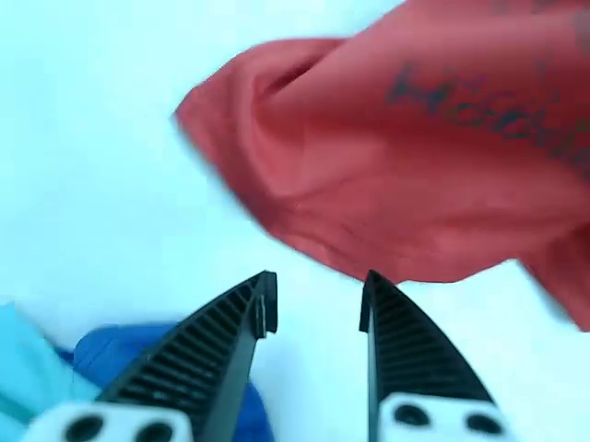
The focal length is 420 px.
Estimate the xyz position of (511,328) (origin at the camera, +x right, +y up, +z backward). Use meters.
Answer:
(0.101, -0.050, -0.195)

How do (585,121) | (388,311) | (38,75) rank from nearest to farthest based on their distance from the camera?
(388,311) → (585,121) → (38,75)

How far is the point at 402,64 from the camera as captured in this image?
16.8 cm

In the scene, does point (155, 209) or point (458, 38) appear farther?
point (155, 209)

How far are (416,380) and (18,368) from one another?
0.20 m

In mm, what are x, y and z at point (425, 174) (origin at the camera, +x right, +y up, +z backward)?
(57, 21, -183)

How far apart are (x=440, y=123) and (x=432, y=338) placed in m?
0.11

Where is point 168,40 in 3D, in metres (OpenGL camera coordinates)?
(-0.055, 0.079, -0.182)

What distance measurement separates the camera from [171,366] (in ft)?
0.29

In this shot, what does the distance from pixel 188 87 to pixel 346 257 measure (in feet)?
0.35

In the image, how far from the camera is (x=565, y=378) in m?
0.20

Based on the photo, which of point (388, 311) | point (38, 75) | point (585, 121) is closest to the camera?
point (388, 311)

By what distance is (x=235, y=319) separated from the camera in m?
0.11

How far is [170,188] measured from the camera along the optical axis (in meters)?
0.20

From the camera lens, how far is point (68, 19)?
0.19 metres

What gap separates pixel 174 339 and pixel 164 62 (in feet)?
0.44

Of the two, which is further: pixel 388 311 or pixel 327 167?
pixel 327 167

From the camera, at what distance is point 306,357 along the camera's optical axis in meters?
0.21

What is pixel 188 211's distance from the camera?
7.98 inches

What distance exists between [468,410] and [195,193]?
155 mm

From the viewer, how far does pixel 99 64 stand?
0.19m

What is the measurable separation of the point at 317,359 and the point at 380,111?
12.5cm
